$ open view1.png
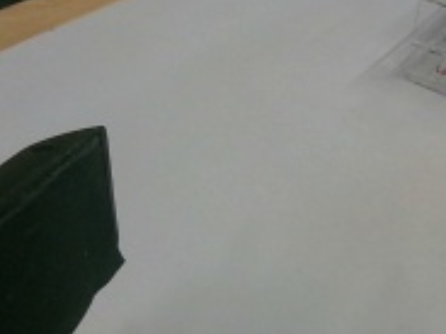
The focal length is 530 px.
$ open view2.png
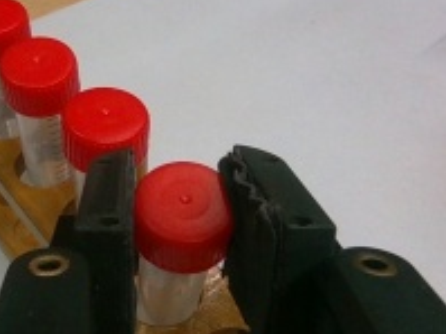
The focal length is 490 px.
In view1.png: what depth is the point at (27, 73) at The point at (27, 73) sits about 410 millimetres away.
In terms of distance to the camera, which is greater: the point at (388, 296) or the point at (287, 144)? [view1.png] The point at (287, 144) is deeper.
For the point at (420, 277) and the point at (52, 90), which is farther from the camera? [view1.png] The point at (52, 90) is the more distant one.
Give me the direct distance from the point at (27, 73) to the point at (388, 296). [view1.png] roughly 301 millimetres
